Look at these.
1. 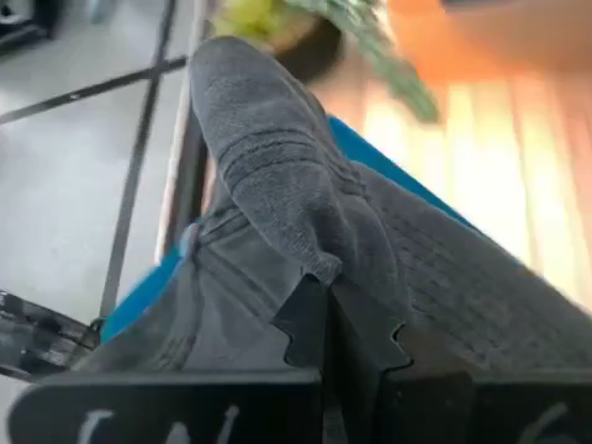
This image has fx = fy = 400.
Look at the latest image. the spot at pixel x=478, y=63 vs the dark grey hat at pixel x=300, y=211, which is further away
The spot at pixel x=478, y=63.

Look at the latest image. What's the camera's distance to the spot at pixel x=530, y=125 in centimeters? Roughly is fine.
Roughly 24 centimeters.

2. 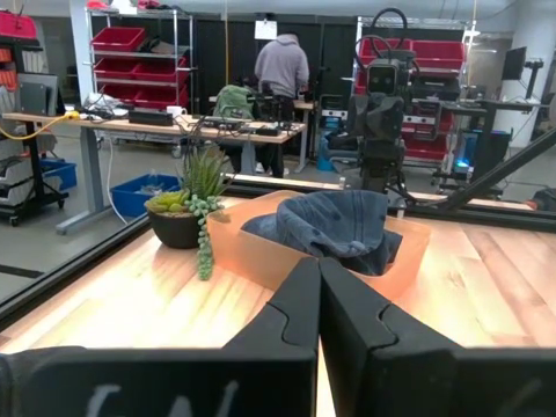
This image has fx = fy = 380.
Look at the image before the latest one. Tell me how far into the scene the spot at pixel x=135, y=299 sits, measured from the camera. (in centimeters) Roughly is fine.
Maybe 23 centimeters.

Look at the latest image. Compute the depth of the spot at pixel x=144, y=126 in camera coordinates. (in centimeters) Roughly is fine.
221 centimeters or so.

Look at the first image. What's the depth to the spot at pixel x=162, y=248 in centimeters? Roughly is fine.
Maybe 30 centimeters.

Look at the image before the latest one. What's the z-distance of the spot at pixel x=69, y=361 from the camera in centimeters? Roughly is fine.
About 112 centimeters from the camera.

